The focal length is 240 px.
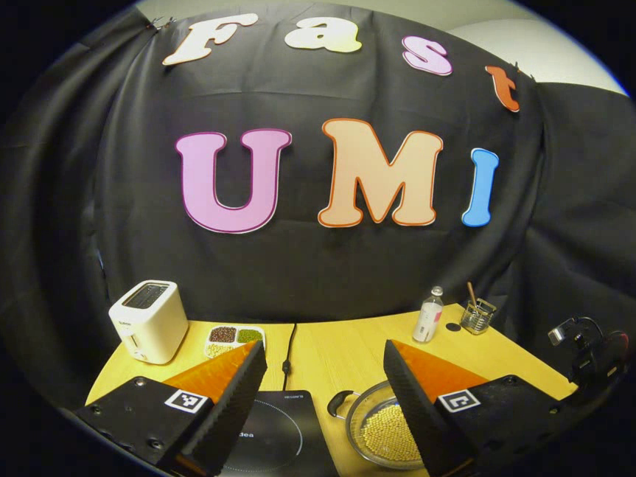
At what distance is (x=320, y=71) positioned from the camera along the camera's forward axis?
46.3 centimetres

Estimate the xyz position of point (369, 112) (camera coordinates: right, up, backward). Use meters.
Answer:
(0.127, 0.362, -0.506)

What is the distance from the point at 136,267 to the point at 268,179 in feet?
1.602

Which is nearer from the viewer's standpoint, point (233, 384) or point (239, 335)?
point (233, 384)

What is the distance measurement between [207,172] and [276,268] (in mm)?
323

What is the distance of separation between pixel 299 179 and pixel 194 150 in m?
0.277

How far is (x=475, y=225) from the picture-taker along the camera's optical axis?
64.7cm

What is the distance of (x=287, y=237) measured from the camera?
0.571m

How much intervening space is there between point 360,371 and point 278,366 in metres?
0.180

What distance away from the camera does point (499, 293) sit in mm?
750

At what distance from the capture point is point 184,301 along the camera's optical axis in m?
0.581

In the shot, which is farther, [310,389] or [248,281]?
[248,281]

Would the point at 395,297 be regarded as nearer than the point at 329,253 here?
No

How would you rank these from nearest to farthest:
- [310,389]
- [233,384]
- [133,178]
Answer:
[233,384] → [310,389] → [133,178]

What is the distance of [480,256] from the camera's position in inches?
26.71

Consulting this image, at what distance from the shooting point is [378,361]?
0.465m

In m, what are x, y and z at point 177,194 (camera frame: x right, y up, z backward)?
(-0.353, 0.126, -0.509)

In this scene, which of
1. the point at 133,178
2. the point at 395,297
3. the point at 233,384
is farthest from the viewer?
the point at 395,297

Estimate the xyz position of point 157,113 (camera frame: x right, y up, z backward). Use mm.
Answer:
(-440, 383, -440)

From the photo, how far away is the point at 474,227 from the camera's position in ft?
2.181

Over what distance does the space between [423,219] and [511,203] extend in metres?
0.419

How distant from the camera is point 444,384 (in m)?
0.077

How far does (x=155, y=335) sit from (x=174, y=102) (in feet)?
2.103
